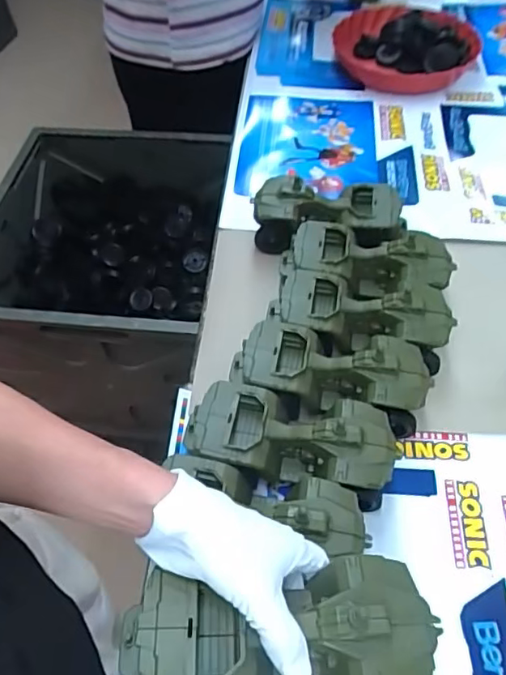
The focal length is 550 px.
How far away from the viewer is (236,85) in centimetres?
93.0

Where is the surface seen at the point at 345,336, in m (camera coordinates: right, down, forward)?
(0.096, -0.001, 0.581)

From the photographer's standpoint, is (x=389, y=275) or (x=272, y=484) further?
(x=389, y=275)

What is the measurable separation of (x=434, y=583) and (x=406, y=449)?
124 millimetres

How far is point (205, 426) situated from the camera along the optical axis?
0.493 meters

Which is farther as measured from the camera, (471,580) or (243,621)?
(471,580)

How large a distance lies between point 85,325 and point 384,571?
1.653 ft

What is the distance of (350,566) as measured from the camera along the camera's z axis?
0.353m

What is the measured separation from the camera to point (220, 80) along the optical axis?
922 millimetres

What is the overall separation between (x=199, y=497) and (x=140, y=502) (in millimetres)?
35

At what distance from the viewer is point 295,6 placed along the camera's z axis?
3.738 feet

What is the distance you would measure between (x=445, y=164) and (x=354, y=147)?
135mm

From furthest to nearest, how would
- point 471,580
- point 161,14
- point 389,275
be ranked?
1. point 161,14
2. point 389,275
3. point 471,580

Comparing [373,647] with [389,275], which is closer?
[373,647]

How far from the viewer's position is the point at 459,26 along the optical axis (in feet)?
3.171

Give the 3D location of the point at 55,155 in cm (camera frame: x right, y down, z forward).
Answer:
(-36.2, -33.2, 99.9)

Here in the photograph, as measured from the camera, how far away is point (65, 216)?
1.009m

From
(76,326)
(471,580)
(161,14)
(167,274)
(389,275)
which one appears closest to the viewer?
(471,580)

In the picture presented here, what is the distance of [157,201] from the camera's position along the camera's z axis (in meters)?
1.034

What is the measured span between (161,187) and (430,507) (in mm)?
749

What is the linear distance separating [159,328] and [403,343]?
31.7cm

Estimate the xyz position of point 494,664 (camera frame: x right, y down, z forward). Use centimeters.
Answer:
(19.0, 25.8, 44.3)

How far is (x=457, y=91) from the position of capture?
92.2 cm
